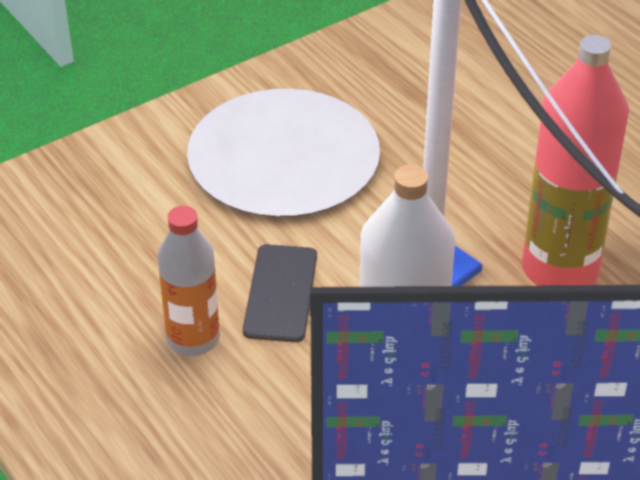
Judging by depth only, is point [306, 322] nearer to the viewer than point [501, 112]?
yes

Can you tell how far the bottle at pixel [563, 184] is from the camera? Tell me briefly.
5.2 feet.

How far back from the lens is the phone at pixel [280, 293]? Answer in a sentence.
I'd estimate 5.5 feet.

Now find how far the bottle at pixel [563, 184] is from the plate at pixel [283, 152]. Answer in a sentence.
The distance is about 1.3 feet.

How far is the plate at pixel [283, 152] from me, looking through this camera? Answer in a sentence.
The plate at pixel [283, 152] sits about 6.1 feet away.

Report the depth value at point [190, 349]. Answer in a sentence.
It's about 5.3 feet away.

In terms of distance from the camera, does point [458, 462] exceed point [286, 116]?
no

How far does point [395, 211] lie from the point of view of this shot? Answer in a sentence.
Point [395, 211] sits about 4.5 feet away.

